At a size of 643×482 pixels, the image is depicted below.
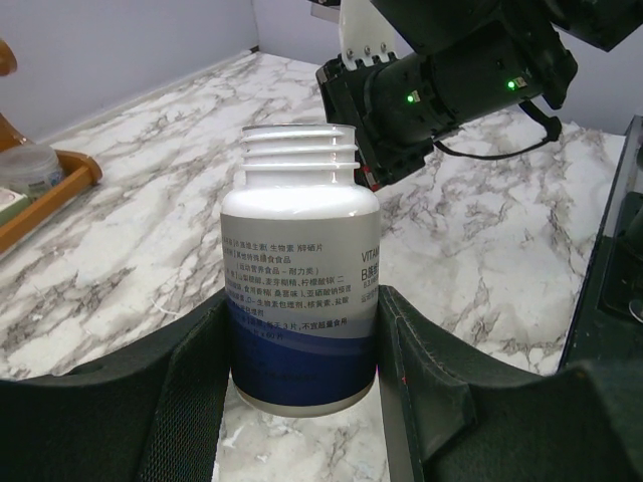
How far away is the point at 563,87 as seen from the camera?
0.716 feet

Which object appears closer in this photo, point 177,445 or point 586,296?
point 177,445

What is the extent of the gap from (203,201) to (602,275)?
0.430 meters

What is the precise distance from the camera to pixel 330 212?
0.340 ft

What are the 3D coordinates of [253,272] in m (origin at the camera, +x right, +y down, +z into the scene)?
(-0.020, 0.007, 0.108)

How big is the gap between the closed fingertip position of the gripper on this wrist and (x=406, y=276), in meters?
0.246

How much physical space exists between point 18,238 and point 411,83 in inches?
16.56

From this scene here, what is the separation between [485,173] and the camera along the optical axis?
1.643 ft

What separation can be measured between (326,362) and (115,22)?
0.734 m

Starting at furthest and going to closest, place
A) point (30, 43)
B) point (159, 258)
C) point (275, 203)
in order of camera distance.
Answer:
point (30, 43) → point (159, 258) → point (275, 203)

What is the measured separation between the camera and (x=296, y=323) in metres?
0.108

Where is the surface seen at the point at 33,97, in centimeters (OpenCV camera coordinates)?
(-43.2, -22.0, 57.7)

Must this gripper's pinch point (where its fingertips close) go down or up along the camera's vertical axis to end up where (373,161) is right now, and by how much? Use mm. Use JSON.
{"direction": "up", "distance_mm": 79}

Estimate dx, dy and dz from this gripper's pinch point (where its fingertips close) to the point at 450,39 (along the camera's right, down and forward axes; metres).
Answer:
(0.070, -0.122, 0.047)

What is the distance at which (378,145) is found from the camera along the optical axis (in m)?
0.281

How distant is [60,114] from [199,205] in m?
0.348

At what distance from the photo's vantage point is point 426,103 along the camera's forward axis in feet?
0.801

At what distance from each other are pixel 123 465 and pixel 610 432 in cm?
7.0

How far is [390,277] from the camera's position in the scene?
0.379 meters

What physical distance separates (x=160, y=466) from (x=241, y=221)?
59mm

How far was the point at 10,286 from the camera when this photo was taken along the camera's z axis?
381 mm

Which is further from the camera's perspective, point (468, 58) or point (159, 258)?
point (159, 258)

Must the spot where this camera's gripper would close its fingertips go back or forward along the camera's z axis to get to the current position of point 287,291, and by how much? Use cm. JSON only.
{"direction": "back", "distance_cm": 4.3}

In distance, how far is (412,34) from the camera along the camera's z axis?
20.0 centimetres

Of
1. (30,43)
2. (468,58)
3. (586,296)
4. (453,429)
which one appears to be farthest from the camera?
(30,43)

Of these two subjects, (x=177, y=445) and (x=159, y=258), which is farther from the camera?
(x=159, y=258)

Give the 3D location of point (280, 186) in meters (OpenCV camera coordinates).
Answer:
(-0.012, -0.016, 0.108)
